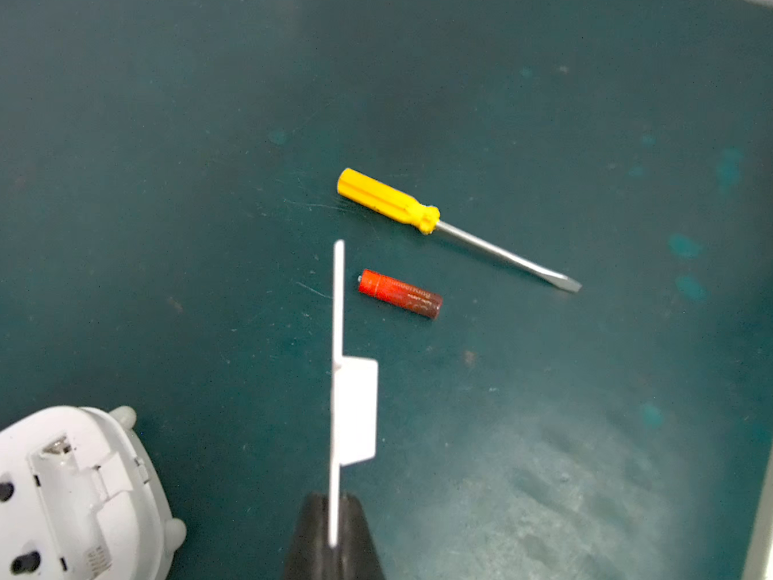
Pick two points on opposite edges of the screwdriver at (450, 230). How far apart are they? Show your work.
Physical size ≈ 16.0 cm
Opposite edges: (339, 178), (579, 290)
Apparent size = √((579 - 339)² + (290 - 178)²) = 265 px
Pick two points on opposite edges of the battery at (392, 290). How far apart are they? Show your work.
Physical size ≈ 4.8 cm
Opposite edges: (359, 279), (440, 308)
Apparent size = √((440 - 359)² + (308 - 279)²) = 86 px
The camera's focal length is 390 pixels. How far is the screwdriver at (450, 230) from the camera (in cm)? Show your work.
Depth = focal length × physical size / apparent size = 390 × 16.0 / 265 = 23.5 cm
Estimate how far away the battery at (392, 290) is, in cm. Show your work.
Depth = focal length × physical size / apparent size = 390 × 4.8 / 86 = 21.8 cm
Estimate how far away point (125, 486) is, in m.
0.159
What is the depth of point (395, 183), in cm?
26.6
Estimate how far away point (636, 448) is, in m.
0.196
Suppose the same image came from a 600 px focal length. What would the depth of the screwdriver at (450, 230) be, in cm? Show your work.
Depth = focal length × physical size / apparent size = 600 × 16.0 / 265 = 36.2 cm
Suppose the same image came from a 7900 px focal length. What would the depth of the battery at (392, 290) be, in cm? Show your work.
Depth = focal length × physical size / apparent size = 7900 × 4.8 / 86 = 440.9 cm
